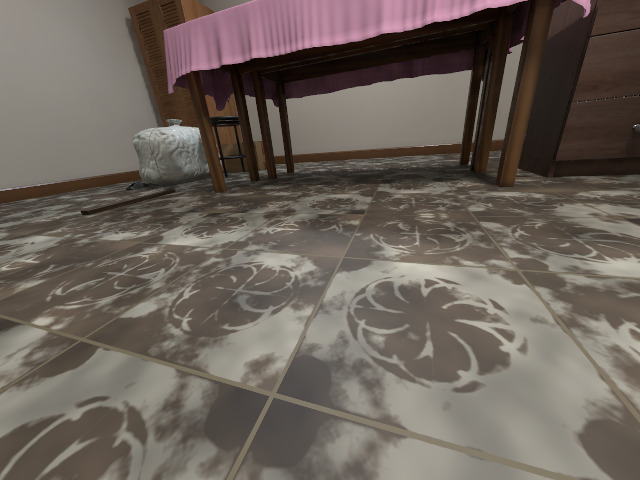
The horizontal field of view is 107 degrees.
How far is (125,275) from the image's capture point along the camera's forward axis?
1.643 feet

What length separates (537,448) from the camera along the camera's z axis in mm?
179

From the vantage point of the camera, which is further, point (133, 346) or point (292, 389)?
point (133, 346)

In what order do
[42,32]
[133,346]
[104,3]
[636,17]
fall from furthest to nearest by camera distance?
[104,3] > [42,32] > [636,17] > [133,346]

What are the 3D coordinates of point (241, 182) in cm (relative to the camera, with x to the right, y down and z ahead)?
(-56.5, -41.4, 171.2)

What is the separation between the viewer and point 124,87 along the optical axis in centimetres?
245.2

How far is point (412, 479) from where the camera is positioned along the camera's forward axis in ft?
0.553

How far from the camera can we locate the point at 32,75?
1.849 metres

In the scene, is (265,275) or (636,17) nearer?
(265,275)

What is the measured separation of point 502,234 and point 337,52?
1.261m

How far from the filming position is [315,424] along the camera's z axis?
20.7 cm

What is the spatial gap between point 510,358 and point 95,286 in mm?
677

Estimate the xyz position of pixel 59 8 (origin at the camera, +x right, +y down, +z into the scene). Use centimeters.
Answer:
(-216.0, -191.9, 197.3)

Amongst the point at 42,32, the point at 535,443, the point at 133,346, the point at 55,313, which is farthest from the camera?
the point at 42,32

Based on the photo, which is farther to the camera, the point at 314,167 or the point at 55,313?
the point at 314,167

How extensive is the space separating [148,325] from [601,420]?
0.501 m

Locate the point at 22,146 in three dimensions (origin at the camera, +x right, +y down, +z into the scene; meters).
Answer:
(-2.272, -0.714, 1.817)

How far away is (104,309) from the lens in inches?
15.46

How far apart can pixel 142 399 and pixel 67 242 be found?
80.6cm

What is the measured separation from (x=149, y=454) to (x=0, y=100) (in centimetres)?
288.4

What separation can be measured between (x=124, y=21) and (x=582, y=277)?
3897mm

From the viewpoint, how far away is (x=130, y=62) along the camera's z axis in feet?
8.183

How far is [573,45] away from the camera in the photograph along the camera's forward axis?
903 millimetres
